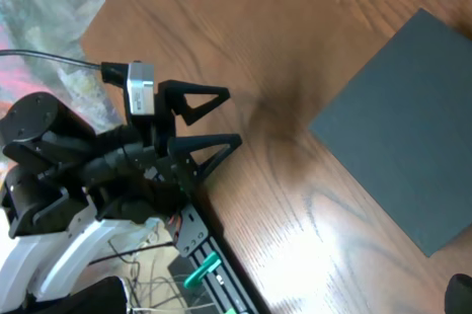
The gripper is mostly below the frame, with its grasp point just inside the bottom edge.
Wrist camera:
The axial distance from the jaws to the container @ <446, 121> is 26 cm.
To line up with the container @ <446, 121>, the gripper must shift right.
